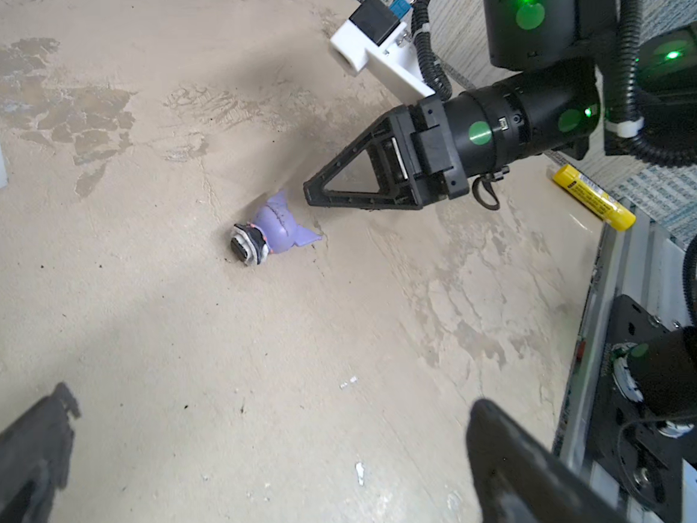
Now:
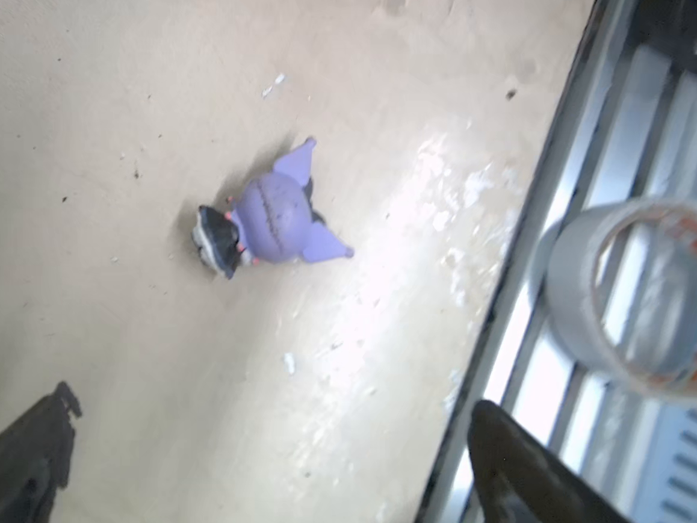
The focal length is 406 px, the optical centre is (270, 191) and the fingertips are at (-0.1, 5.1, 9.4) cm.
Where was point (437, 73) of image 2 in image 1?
[457, 419]
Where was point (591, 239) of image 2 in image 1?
out of view
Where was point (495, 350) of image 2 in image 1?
out of view
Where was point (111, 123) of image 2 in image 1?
[235, 363]
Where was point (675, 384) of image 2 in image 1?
out of view
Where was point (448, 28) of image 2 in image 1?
[466, 391]
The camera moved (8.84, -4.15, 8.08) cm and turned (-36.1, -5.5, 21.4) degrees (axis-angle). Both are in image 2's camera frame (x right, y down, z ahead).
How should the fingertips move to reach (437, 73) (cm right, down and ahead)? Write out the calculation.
Match in image 1: (457, 419)
Lens distortion: small
With the camera's turn undone = (457, 419) rotated by (36.1, 5.5, -21.4) degrees = (511, 66)
Parallax in x = 511 - 437 = 74 px
Pixels from centre = 511 - 270 = 241 px
Depth = (focal length × move right - pixels from centre × move ahead) / parallax = (406 × 8.84 - 241 × 8.08) / 74 = (3589.04 - 1947.28) / 74 = 1641.76 / 74 = 22.2 cm
Right of the camera ≈ 9.2 cm
Down from the camera ≈ -6.1 cm
From the fingertips = (right, down, depth) - fingertips = (9.2, -6.1, 22.2) - (-0.1, 5.1, 9.4) = (9.3, -11.2, 12.8) cm
Between the fingers? no
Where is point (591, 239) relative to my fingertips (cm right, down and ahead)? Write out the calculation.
Match in image 1: out of view, so can't triangulate
Estimated depth ≈ 19.2 cm
Right of the camera = (x - centre x) × depth / focal length = (591 - 270) × 19.2 / 406 = 15.2 cm
Down from the camera = (y - centre y) × depth / focal length = (239 - 191) × 19.2 / 406 = 2.3 cm
From the fingertips = (right, down, depth) - fingertips = (15.2, 2.3, 19.2) - (-0.1, 5.1, 9.4) = (15.3, -2.8, 9.8) cm
Between the fingers? no
